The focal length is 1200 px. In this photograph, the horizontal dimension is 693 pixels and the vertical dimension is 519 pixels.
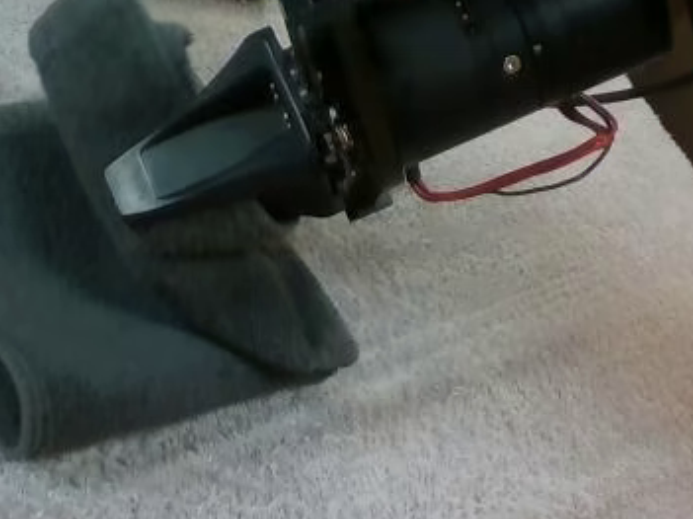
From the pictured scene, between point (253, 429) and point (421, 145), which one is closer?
point (421, 145)

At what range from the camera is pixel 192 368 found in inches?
17.46

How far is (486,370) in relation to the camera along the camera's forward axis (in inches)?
21.24

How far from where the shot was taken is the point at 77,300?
43.2 cm

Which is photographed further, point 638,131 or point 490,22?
point 638,131

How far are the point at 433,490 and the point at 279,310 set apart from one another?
0.324 feet

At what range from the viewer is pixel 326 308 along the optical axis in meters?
0.480

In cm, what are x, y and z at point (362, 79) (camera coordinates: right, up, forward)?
(0.5, 5.2, 35.1)

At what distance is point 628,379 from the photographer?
0.583m

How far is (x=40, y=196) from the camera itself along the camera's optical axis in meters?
0.447

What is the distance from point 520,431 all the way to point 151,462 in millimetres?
177

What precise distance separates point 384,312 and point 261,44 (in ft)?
0.639

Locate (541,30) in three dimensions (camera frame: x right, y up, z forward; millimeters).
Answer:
(58, 68, 360)

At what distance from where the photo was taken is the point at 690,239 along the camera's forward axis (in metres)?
0.667

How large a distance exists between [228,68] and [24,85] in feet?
0.514

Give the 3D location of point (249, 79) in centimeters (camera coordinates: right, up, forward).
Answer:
(-2.9, 5.5, 36.4)

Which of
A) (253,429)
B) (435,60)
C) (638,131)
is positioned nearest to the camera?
(435,60)

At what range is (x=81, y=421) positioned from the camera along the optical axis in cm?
40.8

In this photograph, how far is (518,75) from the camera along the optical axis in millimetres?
363

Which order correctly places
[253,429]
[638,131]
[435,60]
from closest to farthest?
1. [435,60]
2. [253,429]
3. [638,131]

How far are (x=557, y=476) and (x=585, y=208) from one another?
166 millimetres

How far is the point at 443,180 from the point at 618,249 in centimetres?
10.6
